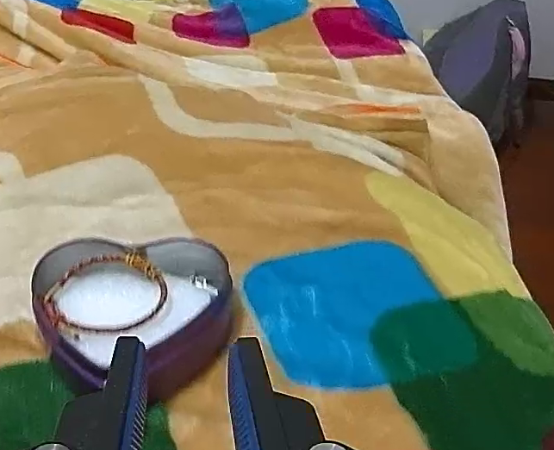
Weighing the spot at pixel <542, 68> against the blanket at pixel <110, 138> for camera distance, the nearer is the blanket at pixel <110, 138>.
For the spot at pixel <469, 89> versus the spot at pixel <240, 73>, the deeper object is the spot at pixel <469, 89>.
The spot at pixel <517, 54> appears at a camera distance of 124.7 centimetres.
Comparing how far the spot at pixel <451, 266> and the spot at pixel <32, 5> are from the camera, the farther is the spot at pixel <32, 5>.
The Euclidean distance from the spot at pixel <32, 5> to the blanket at pixel <110, 138> measures 40.1 centimetres.
The spot at pixel <542, 68> and the spot at pixel <517, 54> are 42.8 centimetres apart.
The actual distance between the spot at pixel <451, 266> and the spot at pixel <115, 171> is close to 23.2 centimetres.
